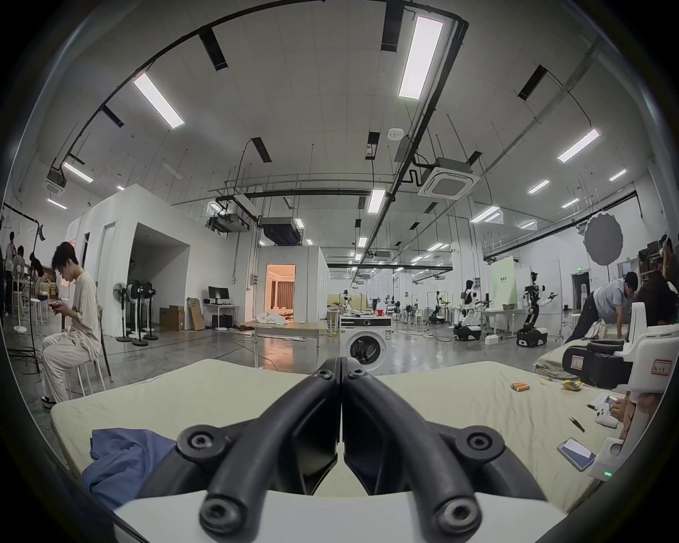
From the camera, how far is the spot at 214,328, in meters?
Answer: Close to 5.20 metres.
Camera distance of the spot at 207,418, in meters?
Answer: I'd say 0.47 metres.
Judge whether the spot at 300,289 lies more than 3.7 metres away from the camera. Reply YES or NO.
Answer: YES.
How far away does the spot at 349,137 sit from the point where this was shot, in meters?
Answer: Its depth is about 4.75 metres.
how about the spot at 266,145, is it farther than 2.1 metres from the camera
Reply YES or NO.
Answer: YES.
Estimate the true distance between the spot at 300,289 and the spot at 349,137. (in meters)
Answer: Just about 5.28 metres.
I want to know how far the spot at 426,141 is from the spot at 207,418. (in meters)
Answer: My estimate is 6.45 metres.
From where this photo was taken, how far away is the spot at 426,141, in meters?
Answer: Looks like 4.52 metres.
